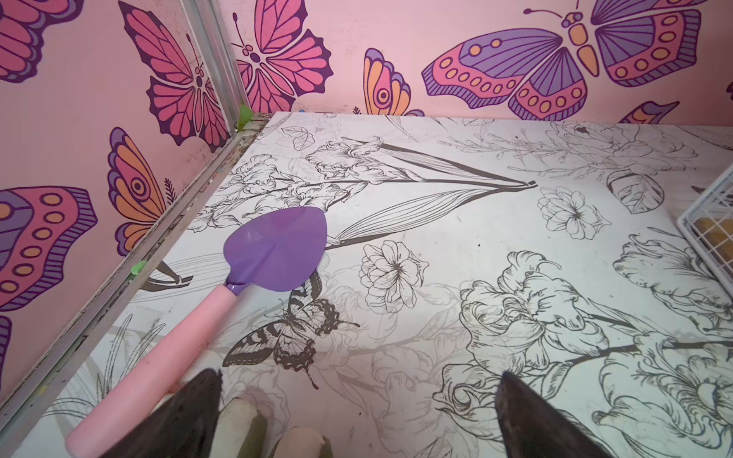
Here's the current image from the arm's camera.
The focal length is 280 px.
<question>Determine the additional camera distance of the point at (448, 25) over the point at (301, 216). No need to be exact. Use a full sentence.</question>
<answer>The depth gap between the point at (301, 216) and the farther point at (448, 25) is 98 mm.</answer>
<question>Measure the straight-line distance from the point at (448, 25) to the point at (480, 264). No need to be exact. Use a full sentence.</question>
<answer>The segment joining the point at (448, 25) and the point at (480, 264) has a length of 306 mm.</answer>
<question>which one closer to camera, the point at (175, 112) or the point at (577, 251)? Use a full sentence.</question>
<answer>For the point at (175, 112) versus the point at (577, 251), closer to the camera is the point at (577, 251).</answer>
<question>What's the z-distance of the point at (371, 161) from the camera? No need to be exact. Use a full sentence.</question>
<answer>The estimated depth of the point at (371, 161) from the camera is 337 mm.</answer>
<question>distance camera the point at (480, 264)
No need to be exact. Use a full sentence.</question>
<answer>Measured from the camera, the point at (480, 264) is 231 mm away.</answer>
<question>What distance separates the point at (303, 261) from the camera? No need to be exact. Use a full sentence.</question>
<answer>The distance between the lens and the point at (303, 261) is 229 mm.</answer>
